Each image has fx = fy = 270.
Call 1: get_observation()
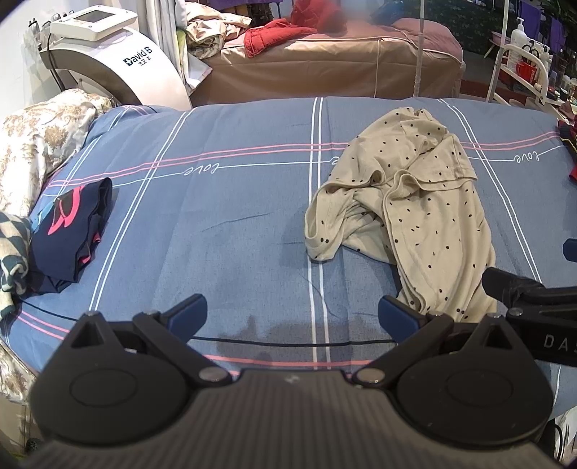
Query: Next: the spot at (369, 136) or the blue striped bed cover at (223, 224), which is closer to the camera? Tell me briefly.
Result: Going with the blue striped bed cover at (223, 224).
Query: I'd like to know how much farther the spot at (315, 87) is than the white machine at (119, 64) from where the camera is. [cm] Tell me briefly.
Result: Roughly 44.4 centimeters.
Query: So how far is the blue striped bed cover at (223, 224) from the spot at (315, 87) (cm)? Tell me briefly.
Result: Straight line: 99.6 centimeters.
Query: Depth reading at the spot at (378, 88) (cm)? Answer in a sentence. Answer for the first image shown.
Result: I'd say 106.1 centimeters.
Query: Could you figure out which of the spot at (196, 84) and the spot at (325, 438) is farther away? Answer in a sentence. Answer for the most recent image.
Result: It would be the spot at (196, 84).
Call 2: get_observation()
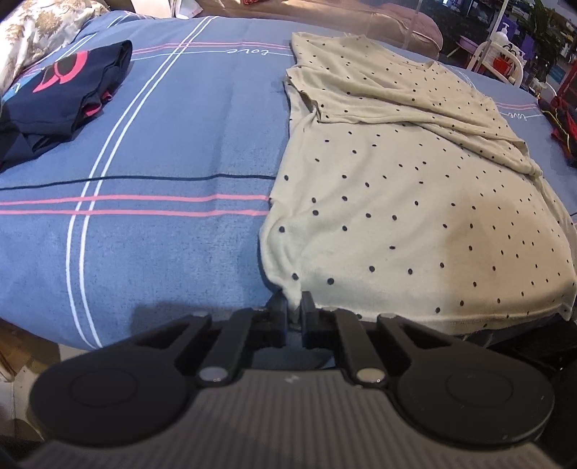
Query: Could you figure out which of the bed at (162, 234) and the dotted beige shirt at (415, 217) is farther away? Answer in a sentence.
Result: The dotted beige shirt lies farther out.
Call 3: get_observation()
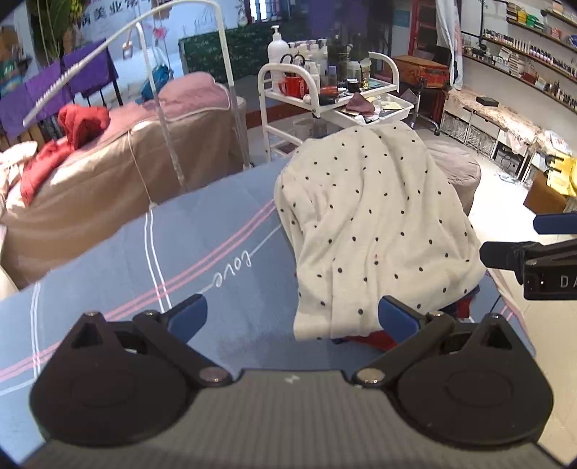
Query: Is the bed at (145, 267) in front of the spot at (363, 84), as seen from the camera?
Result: yes
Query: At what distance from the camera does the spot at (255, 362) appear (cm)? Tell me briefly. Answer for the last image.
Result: About 31.1 centimeters from the camera.
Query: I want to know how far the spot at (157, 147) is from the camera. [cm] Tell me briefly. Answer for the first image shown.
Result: Estimated at 50.5 centimeters.
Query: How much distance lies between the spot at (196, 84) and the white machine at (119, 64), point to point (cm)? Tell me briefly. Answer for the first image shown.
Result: Straight line: 43.3 centimeters.
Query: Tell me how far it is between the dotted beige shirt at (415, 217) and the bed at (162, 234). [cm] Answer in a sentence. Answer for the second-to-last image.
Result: My estimate is 19.1 centimeters.
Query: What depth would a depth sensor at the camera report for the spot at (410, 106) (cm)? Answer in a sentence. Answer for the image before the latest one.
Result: The depth is 31.7 centimeters.
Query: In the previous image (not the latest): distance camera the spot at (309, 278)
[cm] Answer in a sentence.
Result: It's 16.0 centimeters away.
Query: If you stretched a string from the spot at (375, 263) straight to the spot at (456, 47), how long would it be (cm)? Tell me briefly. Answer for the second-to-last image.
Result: Approximately 408.9 centimeters.
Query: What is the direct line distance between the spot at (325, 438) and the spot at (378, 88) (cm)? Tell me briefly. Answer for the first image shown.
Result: Roughly 130.4 centimeters.
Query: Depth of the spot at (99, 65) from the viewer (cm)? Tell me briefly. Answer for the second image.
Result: Depth: 23.1 centimeters.
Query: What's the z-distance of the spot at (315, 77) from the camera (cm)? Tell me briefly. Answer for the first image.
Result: Roughly 105.6 centimeters from the viewpoint.
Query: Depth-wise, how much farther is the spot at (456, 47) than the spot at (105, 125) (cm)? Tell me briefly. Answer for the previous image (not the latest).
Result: By about 227.2 centimeters.
